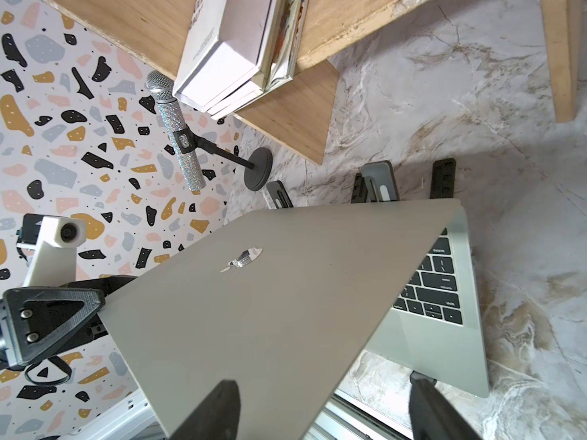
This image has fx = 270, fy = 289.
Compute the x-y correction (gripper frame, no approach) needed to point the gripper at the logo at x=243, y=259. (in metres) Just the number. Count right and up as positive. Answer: -0.079, -0.039
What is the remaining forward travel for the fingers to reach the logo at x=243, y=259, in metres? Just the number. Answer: 0.151
